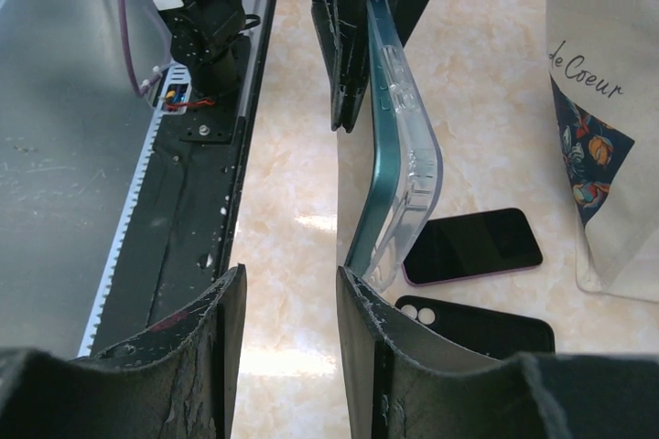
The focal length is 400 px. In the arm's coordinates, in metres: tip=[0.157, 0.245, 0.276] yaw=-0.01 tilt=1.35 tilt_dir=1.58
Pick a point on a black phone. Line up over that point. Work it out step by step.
Black phone: at (475, 244)
Going straight down, the gripper lands at: (310, 370)
Gap right in the image ≈ 0.178 m
Gap up in the image ≈ 0.125 m
Image right, in the arm's axes = (cos(yaw), sin(yaw)) = (cos(-0.01), sin(-0.01)) = (1.000, -0.010)
Image up, in the arm's axes = (-sin(yaw), cos(yaw)) = (0.010, 1.000)
Move = gap right * image right + gap up * image up = 0.178 * (1.000, -0.010) + 0.125 * (0.010, 1.000) = (0.179, 0.123) m
Target = tip + move = (0.157, 0.245) + (0.179, 0.123) = (0.336, 0.368) m
Length of the move = sqrt(0.179^2 + 0.123^2) = 0.217 m
Lined up to begin with (within 0.02 m)? 0.217 >= 0.02, so no
